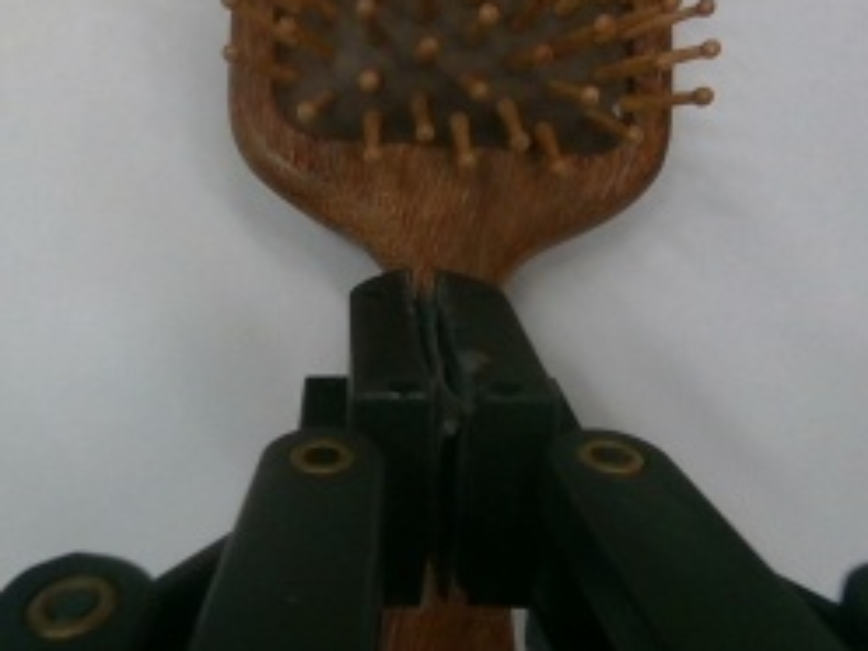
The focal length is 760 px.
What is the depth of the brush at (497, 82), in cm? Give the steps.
True size: about 6.7 cm
Opposite edges: (232, 82), (670, 82)
Size in pixels = 670 - 232 = 438 px
Depth = focal length * true size / size in pixels = 760 * 6.7 / 438 = 11.6 cm
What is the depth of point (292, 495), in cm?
6.7
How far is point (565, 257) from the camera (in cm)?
14.9
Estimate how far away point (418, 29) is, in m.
0.112
